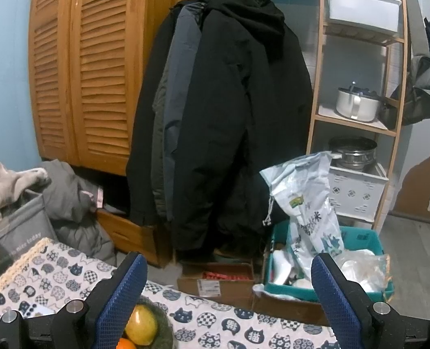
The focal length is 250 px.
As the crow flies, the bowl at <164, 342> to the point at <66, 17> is 1130 millimetres.
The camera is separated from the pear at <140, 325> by 374 millimetres.
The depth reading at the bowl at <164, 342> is 387 millimetres.
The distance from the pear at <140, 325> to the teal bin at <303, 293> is 383 millimetres.
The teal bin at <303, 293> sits 534 millimetres from the camera.
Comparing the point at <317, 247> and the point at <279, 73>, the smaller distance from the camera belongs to the point at <317, 247>.
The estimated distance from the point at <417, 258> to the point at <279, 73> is 1248 millimetres.
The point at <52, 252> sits 578 millimetres from the camera.
